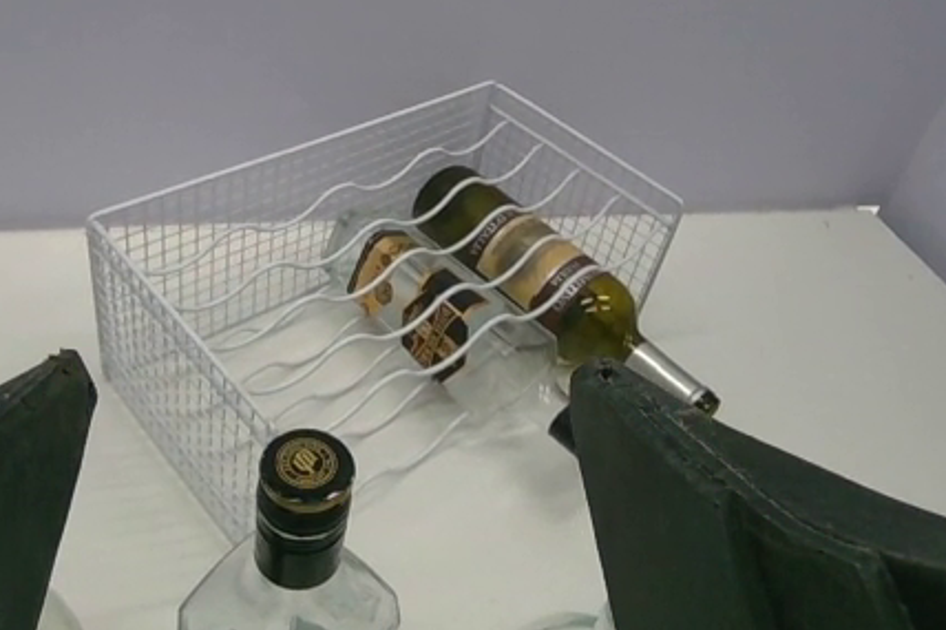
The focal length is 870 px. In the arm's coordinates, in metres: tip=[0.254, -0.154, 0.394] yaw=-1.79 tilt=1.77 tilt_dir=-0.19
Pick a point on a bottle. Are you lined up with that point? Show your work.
Bottle: at (288, 624)
Where the gripper would land if lowered vertically: below the image
Gap right in the image ≈ 0.002 m
Gap up in the image ≈ 0.046 m
Image right, in the arm's axes = (cos(yaw), sin(yaw)) = (cos(-1.79), sin(-1.79)) = (-0.217, -0.976)
Image up, in the arm's axes = (-sin(yaw), cos(yaw)) = (0.976, -0.217)
Move = gap right * image right + gap up * image up = 0.002 * (-0.217, -0.976) + 0.046 * (0.976, -0.217) = (0.044, -0.012) m
Target = tip + move = (0.254, -0.154) + (0.044, -0.012) = (0.298, -0.166) m
Distance to move = sqrt(0.044^2 + (-0.012)^2) = 0.046 m
Lined up (within 0.02 m)? 0.046 >= 0.02, so no
